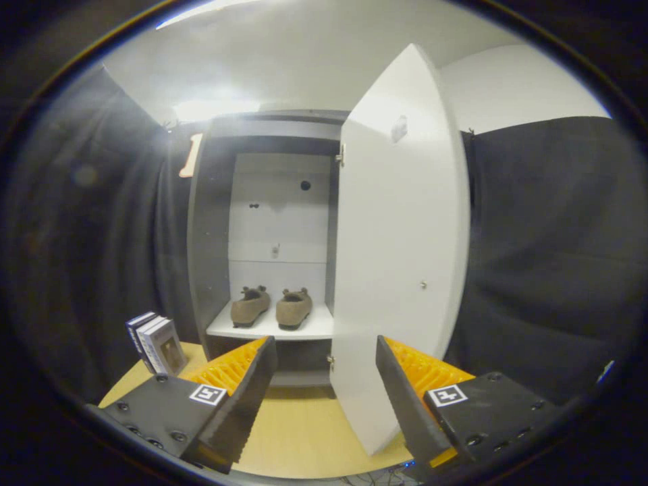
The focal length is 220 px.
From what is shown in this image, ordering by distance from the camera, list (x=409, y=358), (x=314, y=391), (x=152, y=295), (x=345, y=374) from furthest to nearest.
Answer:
(x=152, y=295), (x=314, y=391), (x=345, y=374), (x=409, y=358)

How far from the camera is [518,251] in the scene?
65.2 centimetres

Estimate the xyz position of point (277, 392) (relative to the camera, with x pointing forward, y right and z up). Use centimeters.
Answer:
(56.7, -16.5, -57.0)

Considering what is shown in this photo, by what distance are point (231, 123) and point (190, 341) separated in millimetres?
1112

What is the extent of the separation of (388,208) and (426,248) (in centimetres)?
10.0

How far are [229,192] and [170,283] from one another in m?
0.625

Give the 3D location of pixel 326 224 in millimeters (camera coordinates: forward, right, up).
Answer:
(799, 8, 77)

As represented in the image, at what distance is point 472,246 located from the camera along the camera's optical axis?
884mm

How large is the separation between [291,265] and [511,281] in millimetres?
909

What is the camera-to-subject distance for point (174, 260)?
88.5 centimetres

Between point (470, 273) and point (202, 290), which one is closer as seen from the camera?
point (202, 290)

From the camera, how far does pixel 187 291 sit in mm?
893

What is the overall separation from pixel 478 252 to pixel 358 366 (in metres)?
0.849

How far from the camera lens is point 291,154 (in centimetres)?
76.5

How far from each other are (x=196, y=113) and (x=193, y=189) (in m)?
1.024

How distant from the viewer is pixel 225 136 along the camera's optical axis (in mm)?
420

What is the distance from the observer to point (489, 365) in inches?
25.75

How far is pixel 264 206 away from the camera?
2.484 ft

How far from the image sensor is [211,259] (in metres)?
0.567

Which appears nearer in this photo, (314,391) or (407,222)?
(407,222)

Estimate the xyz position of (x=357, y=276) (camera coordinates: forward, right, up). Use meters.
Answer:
(0.391, 0.060, -0.069)

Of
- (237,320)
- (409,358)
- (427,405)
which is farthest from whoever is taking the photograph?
(237,320)

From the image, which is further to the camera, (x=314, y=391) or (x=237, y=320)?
(x=314, y=391)
